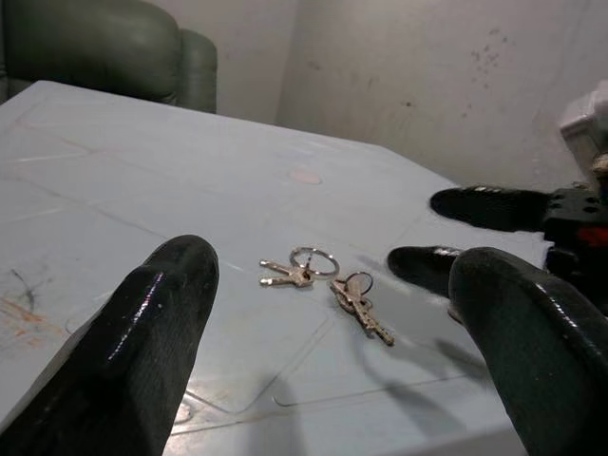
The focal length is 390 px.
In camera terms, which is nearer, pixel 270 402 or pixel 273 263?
pixel 270 402

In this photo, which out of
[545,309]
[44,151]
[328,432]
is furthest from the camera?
[44,151]

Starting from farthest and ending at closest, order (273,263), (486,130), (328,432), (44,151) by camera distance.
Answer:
(486,130), (44,151), (273,263), (328,432)

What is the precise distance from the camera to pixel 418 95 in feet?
3.365

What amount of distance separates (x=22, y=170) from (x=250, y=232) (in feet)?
0.698

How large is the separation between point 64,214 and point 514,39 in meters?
0.932

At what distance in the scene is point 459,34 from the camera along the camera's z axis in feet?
3.048

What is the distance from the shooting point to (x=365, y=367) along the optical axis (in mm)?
218

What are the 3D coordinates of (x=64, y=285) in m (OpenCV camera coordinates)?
(-0.140, 0.034, 0.217)

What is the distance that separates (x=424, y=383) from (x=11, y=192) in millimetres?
333

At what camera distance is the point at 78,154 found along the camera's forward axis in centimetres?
40.9

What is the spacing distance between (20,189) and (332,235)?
0.877 ft

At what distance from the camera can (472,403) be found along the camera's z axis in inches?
8.39

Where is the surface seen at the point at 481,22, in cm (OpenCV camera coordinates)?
(40.4, -47.9, 88.7)

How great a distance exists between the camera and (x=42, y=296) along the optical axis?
0.204 metres

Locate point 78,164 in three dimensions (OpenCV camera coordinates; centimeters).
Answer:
(-23.2, -6.3, 38.2)

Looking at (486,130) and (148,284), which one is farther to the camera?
(486,130)

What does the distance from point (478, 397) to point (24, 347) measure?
0.236 m

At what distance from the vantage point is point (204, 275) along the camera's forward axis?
88 millimetres

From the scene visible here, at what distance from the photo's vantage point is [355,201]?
49.1 cm

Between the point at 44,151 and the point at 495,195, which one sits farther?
the point at 44,151

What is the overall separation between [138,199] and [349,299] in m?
0.210

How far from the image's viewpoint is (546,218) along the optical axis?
0.664 ft
